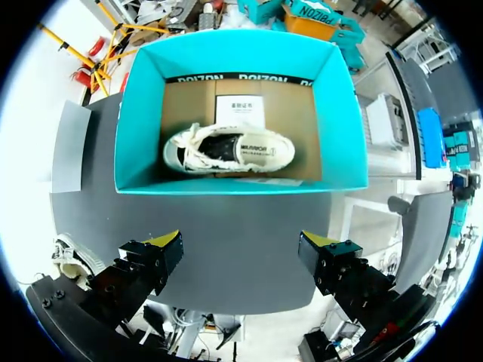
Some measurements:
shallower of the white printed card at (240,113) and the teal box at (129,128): The teal box.
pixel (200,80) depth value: 33.8 cm.
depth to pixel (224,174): 34.0 cm.
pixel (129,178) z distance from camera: 22.4 cm.
